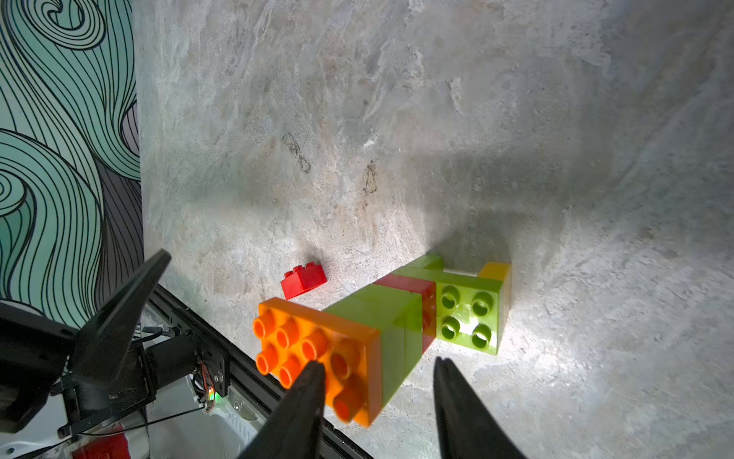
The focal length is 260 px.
How much distance separates the camera from the spot at pixel [567, 127]? Answer in a sentence. Answer: The spot at pixel [567, 127] has a depth from the camera of 15.3 cm.
Report the depth value at the spot at pixel [257, 25]. Answer in a sentence. Answer: Looking through the camera, the spot at pixel [257, 25] is about 28.2 cm away.
Of the spot at pixel [676, 216] and the spot at pixel [223, 360], which sits deeper in the scene? Answer in a sentence. Answer: Between the spot at pixel [676, 216] and the spot at pixel [223, 360], the greater distance from the camera belongs to the spot at pixel [223, 360].
